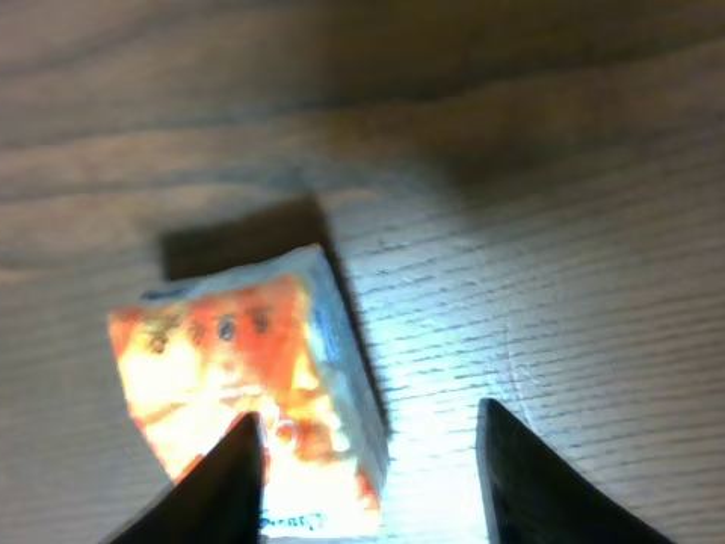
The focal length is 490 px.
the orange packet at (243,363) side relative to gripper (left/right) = left
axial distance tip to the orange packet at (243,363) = 2cm
